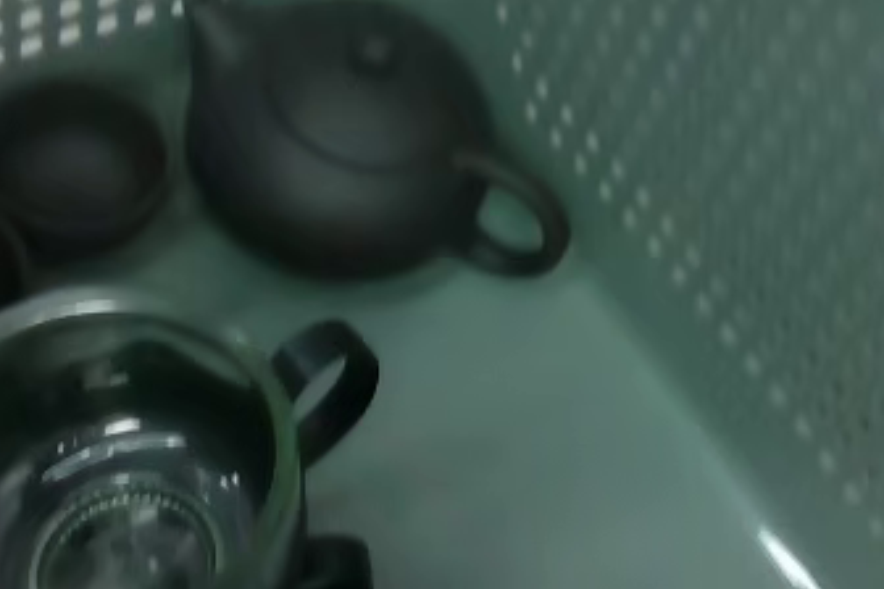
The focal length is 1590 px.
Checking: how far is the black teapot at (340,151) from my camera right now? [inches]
15.3 in
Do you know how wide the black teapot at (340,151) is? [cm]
7.7 cm
